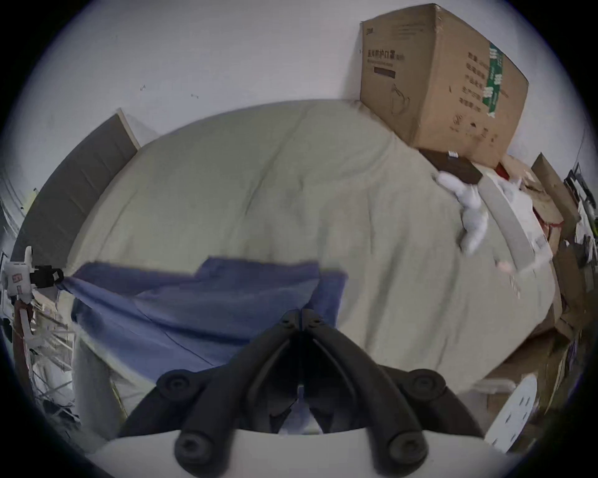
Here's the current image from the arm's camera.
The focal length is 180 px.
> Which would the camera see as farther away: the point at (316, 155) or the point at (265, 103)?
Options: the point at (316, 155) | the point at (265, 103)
the point at (265, 103)
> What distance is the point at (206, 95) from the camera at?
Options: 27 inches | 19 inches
27 inches
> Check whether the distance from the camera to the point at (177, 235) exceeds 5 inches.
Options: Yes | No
Yes
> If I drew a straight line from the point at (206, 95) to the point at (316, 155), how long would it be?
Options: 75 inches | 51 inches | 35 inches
35 inches
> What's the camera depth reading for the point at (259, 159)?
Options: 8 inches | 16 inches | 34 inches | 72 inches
16 inches
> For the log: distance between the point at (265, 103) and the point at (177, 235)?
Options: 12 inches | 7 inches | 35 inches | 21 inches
35 inches
